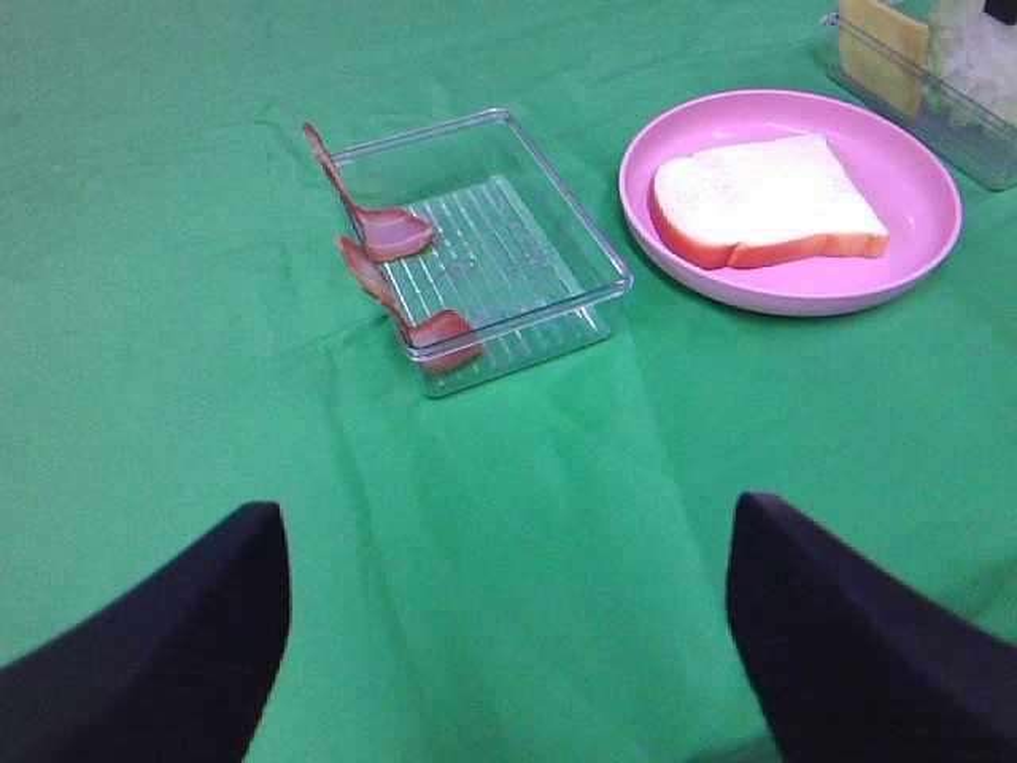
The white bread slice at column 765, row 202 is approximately 13.2 cm in width.
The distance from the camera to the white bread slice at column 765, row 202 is 50.5 cm.
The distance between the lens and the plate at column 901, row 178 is 53.3 cm.
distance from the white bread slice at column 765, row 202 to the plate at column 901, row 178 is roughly 10.6 cm
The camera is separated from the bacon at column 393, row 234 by 53.3 cm.
